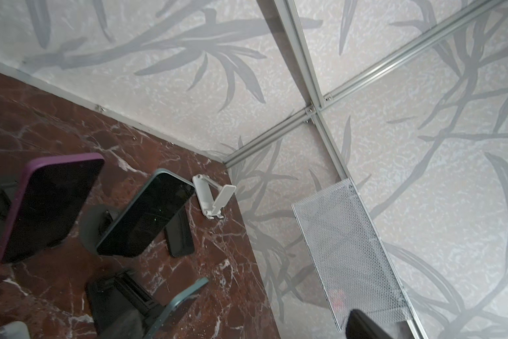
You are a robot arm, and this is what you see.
Hooking the round-based phone stand at (x=99, y=215) and towing it rightward across the picture would take it which way, away from the centre or toward the centre?
(A) toward the centre (B) away from the centre
(A) toward the centre
Which of the dark phone at (x=180, y=243) or the purple-edged phone at (x=57, y=180) could the wrist camera touch with a shorter straight move?
(A) the purple-edged phone (B) the dark phone
(A) the purple-edged phone
If both were identical tools, which would look smaller to this wrist camera, the purple-edged phone at (x=57, y=180) or the dark phone at (x=180, y=243)?
(A) the dark phone (B) the purple-edged phone
(A) the dark phone
Which half of the photo, right or left, would you crop off to keep the purple-edged phone at (x=57, y=180)?
(A) right (B) left
(A) right
If this photo were mirrored by mistake, on which side of the purple-edged phone at (x=57, y=180) would the dark phone at (x=180, y=243) appear, left or right?
(A) left (B) right
(A) left
Fill the blank with left or right so the sentence is correct for the camera view: 'The gripper is not to the ___ of the dark phone at (x=180, y=243).'
(A) left (B) right
(A) left
